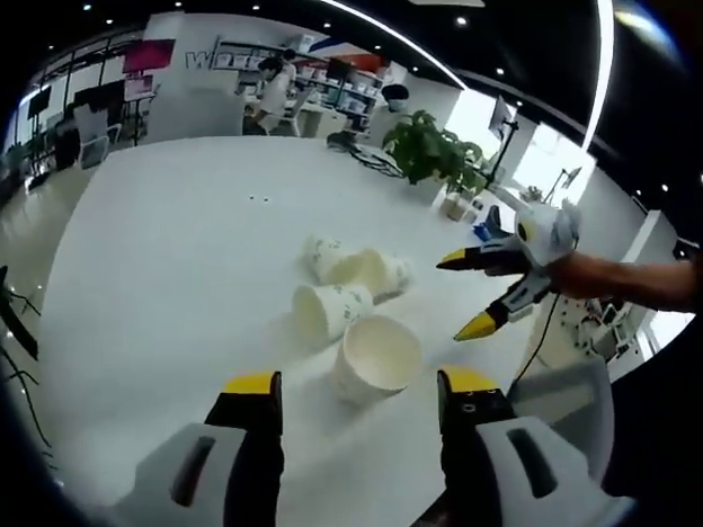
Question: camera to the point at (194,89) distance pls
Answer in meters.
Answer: 1.078

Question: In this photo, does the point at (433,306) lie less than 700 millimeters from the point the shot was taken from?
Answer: yes

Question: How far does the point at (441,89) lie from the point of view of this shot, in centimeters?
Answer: 468.7

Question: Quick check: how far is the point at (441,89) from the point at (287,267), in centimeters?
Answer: 674.2

